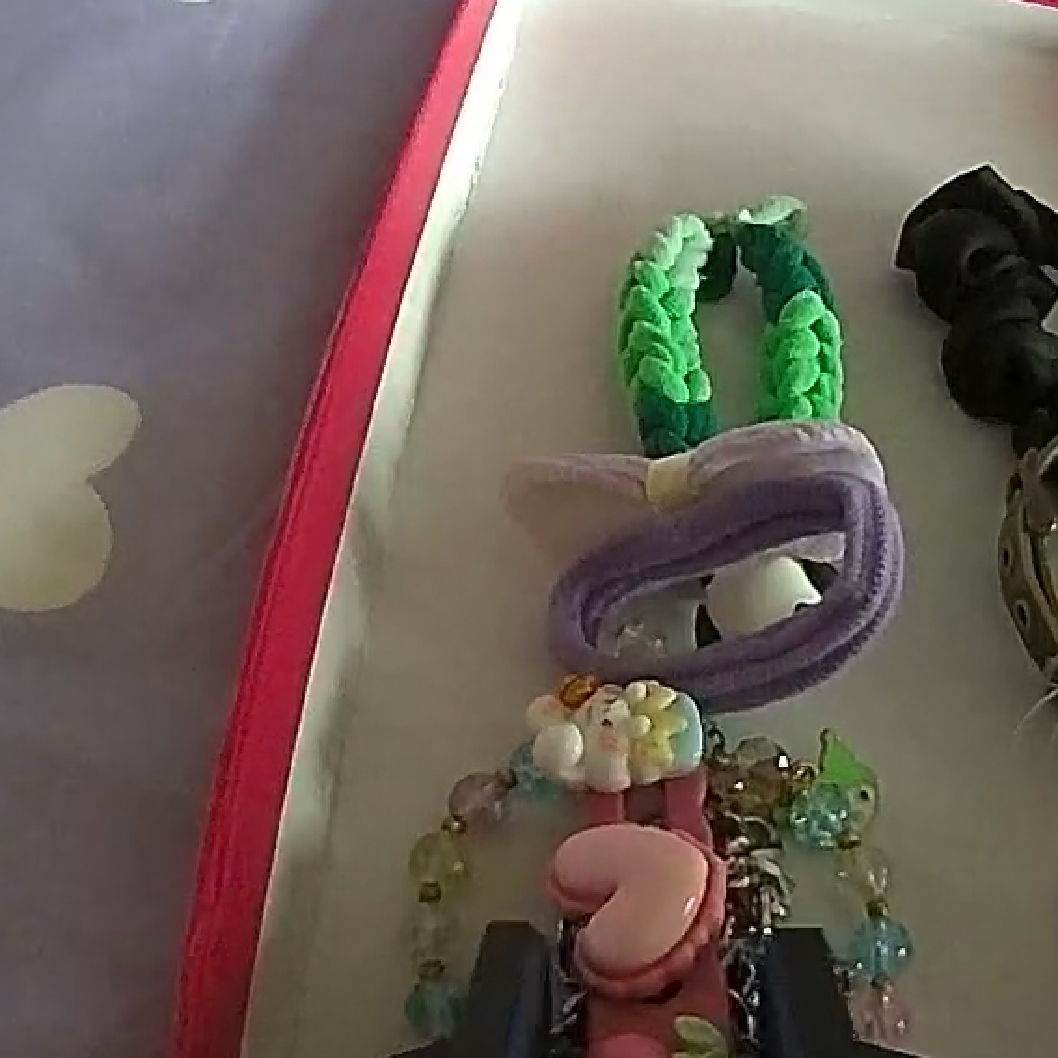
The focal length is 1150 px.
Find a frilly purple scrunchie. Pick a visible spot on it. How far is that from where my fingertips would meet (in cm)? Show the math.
Where the fingertips would meet: at (648, 970), depth ≈ 13.1 cm
Frilly purple scrunchie: at (760, 516), depth ≈ 13.9 cm
Ahead = object depth − fingertip depth = 13.9 − 13.1 = 0.8 cm
Right of the fingertips ≈ 1.4 cm
Down from the fingertips ≈ -5.3 cm
Straight-line distance = √(ahead² + right² + down²) = √(0.8² + 1.4² + (-5.3)²) = 5.5 cm
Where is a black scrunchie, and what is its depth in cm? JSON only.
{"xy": [988, 248], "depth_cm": 18.6}
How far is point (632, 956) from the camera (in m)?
0.114
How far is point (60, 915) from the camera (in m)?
0.122
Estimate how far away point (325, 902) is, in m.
0.132
